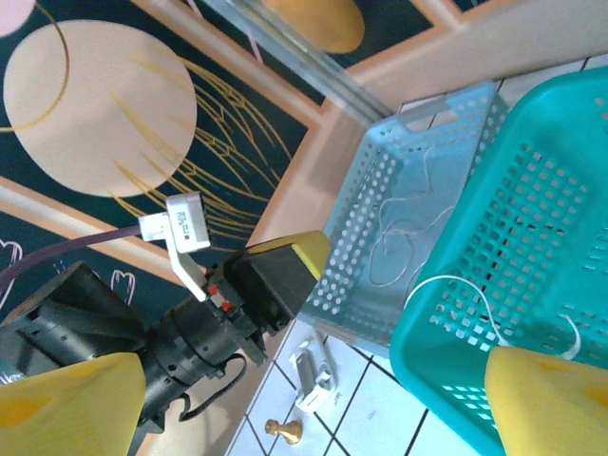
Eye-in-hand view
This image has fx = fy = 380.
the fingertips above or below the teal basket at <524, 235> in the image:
below
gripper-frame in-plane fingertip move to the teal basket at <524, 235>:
18.1 cm right / 6.8 cm down
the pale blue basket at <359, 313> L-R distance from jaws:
7.1 cm right
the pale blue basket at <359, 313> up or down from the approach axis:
down
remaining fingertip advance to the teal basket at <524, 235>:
20.9 cm
